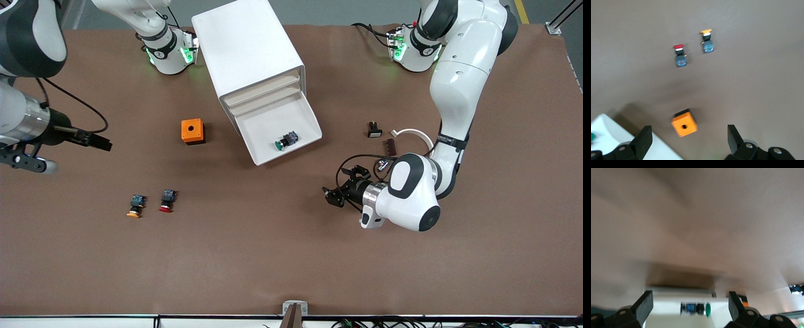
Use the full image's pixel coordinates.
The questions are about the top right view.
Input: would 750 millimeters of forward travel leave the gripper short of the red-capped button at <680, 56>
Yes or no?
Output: No
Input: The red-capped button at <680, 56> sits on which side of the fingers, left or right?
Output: Left
